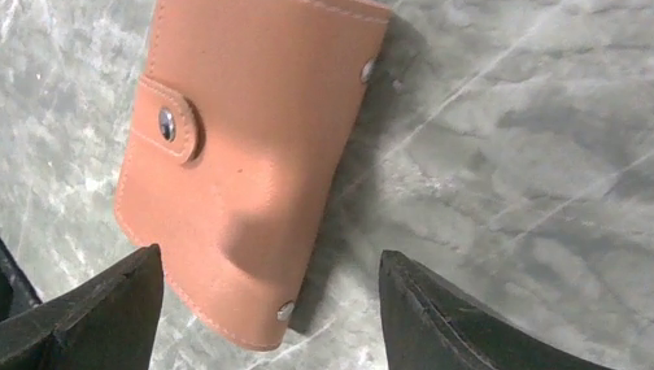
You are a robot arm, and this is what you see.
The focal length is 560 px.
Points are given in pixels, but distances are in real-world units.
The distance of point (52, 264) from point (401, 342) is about 23.9 cm.
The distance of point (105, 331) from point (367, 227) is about 7.9 cm.
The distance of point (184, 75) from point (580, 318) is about 11.8 cm.
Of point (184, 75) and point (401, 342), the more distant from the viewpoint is point (184, 75).
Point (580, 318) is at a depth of 12.6 cm.
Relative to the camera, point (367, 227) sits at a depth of 15.9 cm.
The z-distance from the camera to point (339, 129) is 14.5 cm.
